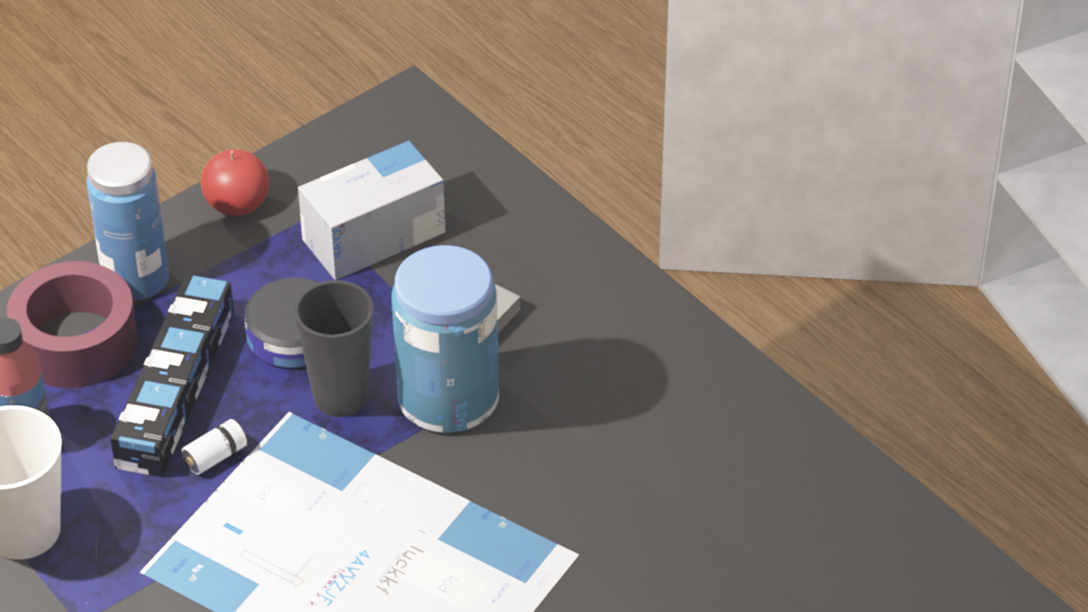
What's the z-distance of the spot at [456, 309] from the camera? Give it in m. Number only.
2.45
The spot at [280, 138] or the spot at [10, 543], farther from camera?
spot at [280, 138]
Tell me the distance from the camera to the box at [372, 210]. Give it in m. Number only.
2.65
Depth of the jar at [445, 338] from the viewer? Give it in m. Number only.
2.47
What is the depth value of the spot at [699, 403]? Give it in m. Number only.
2.58
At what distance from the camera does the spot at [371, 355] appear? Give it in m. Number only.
2.62
